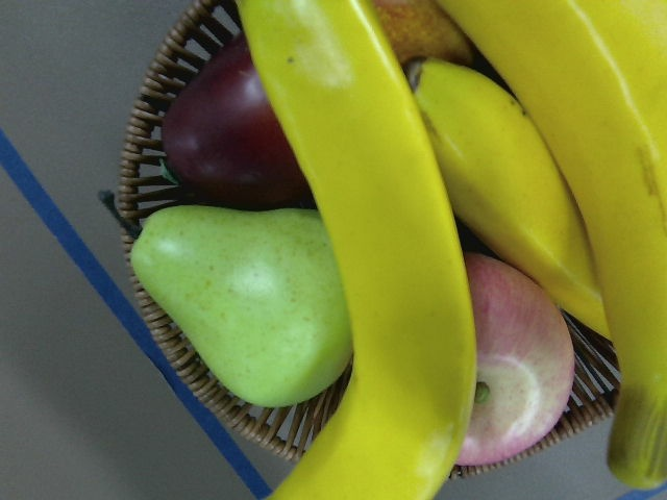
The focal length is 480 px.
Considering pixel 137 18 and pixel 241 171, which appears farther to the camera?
pixel 137 18

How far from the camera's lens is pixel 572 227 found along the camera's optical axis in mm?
161

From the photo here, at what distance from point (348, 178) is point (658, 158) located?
0.085m

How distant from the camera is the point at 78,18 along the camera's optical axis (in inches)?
8.12

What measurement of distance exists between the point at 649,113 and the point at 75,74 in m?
0.219

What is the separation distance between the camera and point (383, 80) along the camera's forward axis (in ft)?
0.380

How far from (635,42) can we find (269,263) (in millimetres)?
122

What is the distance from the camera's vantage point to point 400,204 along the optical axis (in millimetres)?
119

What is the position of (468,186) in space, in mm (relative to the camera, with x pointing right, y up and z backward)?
(42, 19, -149)

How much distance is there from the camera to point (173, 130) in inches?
6.56

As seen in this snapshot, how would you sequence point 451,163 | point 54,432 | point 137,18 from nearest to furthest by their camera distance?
1. point 451,163
2. point 137,18
3. point 54,432

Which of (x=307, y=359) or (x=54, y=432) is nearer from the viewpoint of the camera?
(x=307, y=359)

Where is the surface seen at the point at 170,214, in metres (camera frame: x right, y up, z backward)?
(-0.056, 0.012, -0.166)

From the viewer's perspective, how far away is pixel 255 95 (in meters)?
0.155

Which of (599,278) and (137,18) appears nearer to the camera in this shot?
(599,278)

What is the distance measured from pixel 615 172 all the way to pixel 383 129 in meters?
0.071

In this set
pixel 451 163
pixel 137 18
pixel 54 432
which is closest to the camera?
pixel 451 163

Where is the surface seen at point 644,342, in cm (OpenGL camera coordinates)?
(8.9, -2.7, -13.8)

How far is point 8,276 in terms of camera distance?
23.3 centimetres

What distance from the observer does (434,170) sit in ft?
0.393

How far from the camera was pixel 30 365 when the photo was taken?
0.245 meters

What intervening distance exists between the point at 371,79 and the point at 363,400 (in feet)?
0.283

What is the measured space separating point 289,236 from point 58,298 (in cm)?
14.3
